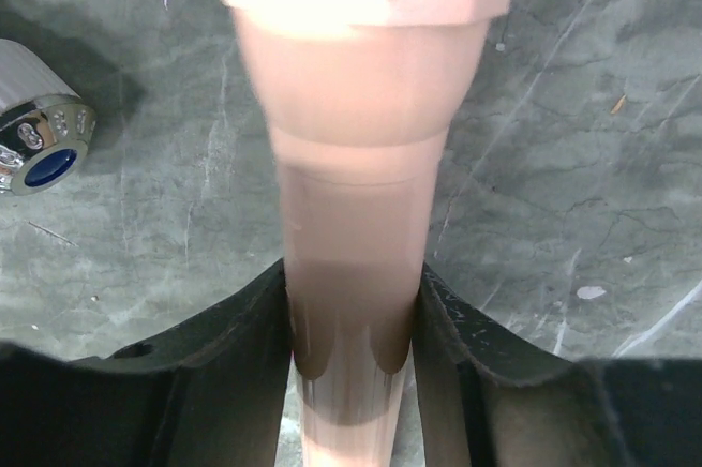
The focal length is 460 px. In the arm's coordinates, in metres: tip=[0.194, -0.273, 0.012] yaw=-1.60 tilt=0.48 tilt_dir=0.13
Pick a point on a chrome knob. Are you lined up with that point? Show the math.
Chrome knob: at (12, 130)
Where the gripper would land: (355, 266)
Offset right in the picture ~ -0.082 m
Offset up in the picture ~ 0.049 m
Picture right, in the arm's axes = (cos(yaw), sin(yaw)) = (cos(-1.60), sin(-1.60)) = (-0.029, -1.000)
Picture up, in the arm's axes = (-sin(yaw), cos(yaw)) = (1.000, -0.029)
Move = offset right * picture right + offset up * picture up = -0.082 * (-0.029, -1.000) + 0.049 * (1.000, -0.029) = (0.051, 0.081) m
New position = tip + move = (0.194, -0.273) + (0.051, 0.081) = (0.245, -0.192) m
Distance to move = sqrt(0.051**2 + 0.081**2) = 0.096 m
Lined up (within 0.02 m)? 0.096 >= 0.02, so no
